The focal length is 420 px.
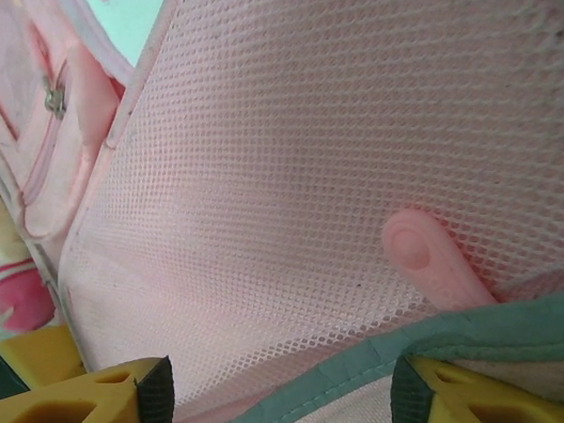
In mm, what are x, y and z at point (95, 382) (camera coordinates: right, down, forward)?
(-35, 32, 76)

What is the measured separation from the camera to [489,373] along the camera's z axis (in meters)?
0.076

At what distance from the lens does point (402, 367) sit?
0.283 ft

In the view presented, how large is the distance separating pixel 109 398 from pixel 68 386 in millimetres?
11

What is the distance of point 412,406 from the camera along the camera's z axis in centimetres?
7.9

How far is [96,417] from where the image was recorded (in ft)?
0.214

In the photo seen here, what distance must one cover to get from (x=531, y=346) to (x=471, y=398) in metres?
0.013

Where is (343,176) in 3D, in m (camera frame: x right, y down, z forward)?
(0.013, -0.007, 0.087)

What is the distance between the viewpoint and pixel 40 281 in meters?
0.438

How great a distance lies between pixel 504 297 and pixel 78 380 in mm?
82

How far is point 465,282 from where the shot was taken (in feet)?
0.254

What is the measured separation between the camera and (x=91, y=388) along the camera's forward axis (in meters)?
0.075

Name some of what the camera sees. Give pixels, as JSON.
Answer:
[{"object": "mesh pocket", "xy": [294, 185]}]

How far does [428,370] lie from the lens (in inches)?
3.18
